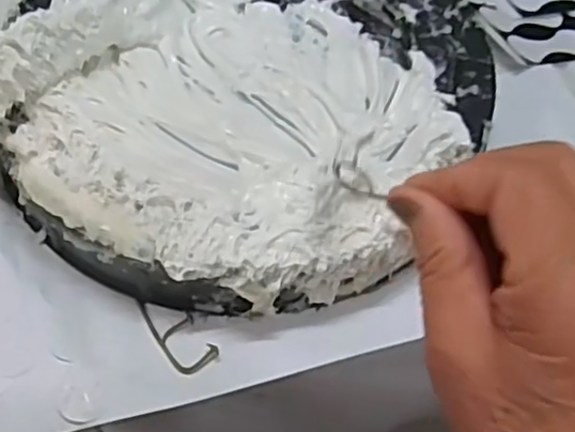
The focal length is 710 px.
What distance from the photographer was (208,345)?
33.9 cm

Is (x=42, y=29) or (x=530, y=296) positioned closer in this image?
(x=530, y=296)

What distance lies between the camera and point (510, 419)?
0.219m

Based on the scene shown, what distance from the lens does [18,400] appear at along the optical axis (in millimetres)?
318

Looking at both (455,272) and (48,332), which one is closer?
(455,272)

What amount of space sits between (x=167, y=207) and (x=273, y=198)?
0.167 ft

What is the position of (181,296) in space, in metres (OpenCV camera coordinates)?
(-0.053, 0.040, 0.347)

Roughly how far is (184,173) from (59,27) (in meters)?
0.105

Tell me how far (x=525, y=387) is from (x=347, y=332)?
0.140 m

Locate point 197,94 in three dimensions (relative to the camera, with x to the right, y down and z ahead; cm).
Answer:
(-5.2, -6.9, 40.1)

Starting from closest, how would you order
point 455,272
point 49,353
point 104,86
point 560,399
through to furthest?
point 560,399, point 455,272, point 49,353, point 104,86

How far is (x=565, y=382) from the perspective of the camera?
20.8cm

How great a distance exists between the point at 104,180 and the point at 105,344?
0.080 meters

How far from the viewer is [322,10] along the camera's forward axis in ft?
1.450

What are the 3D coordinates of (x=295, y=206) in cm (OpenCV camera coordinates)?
(0.3, -0.4, 33.4)

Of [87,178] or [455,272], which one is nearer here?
[455,272]

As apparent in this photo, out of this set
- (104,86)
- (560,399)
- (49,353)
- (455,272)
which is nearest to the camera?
(560,399)

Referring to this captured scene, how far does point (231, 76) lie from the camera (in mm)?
408

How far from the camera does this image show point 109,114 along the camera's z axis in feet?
1.242

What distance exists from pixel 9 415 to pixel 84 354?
1.71 inches

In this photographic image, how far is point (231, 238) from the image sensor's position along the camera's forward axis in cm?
32.9

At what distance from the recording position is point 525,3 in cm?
49.6

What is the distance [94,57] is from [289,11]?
4.86 inches
